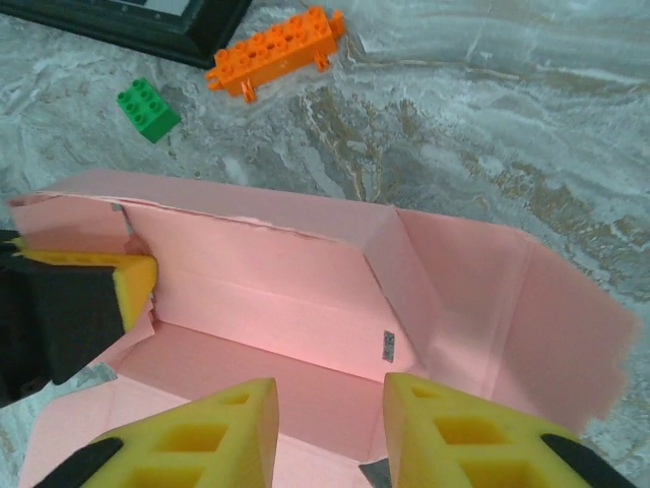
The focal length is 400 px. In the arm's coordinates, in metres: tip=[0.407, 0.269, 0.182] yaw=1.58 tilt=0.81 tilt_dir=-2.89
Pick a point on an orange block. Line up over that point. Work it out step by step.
Orange block: at (301, 41)
Where the gripper would land: (394, 386)
Error right in the image: about -0.050 m
Error up in the image: about 0.252 m
Image right, in the arm's axes = (cos(yaw), sin(yaw)) = (cos(1.58), sin(1.58)) = (-0.009, 1.000)
Image up, in the arm's axes = (-sin(yaw), cos(yaw)) = (-1.000, -0.009)
Move = error right * image right + error up * image up = -0.050 * (-0.009, 1.000) + 0.252 * (-1.000, -0.009) = (-0.252, -0.052) m
New position = tip + move = (0.407, 0.269) + (-0.252, -0.052) = (0.155, 0.217) m
Distance to move = sqrt((-0.252)^2 + (-0.052)^2) = 0.257 m
Lined up before moving (within 0.02 m)? 0.257 >= 0.02, so no
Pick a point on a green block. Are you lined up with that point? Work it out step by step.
Green block: at (140, 102)
Where the gripper would land: (394, 386)
Error right in the image: about -0.192 m
Error up in the image: about 0.227 m
Image right, in the arm's axes = (cos(yaw), sin(yaw)) = (cos(1.58), sin(1.58)) = (-0.009, 1.000)
Image up, in the arm's axes = (-sin(yaw), cos(yaw)) = (-1.000, -0.009)
Move = error right * image right + error up * image up = -0.192 * (-0.009, 1.000) + 0.227 * (-1.000, -0.009) = (-0.225, -0.194) m
New position = tip + move = (0.407, 0.269) + (-0.225, -0.194) = (0.182, 0.075) m
Distance to move = sqrt((-0.225)^2 + (-0.194)^2) = 0.297 m
Lined up (within 0.02 m)? 0.297 >= 0.02, so no
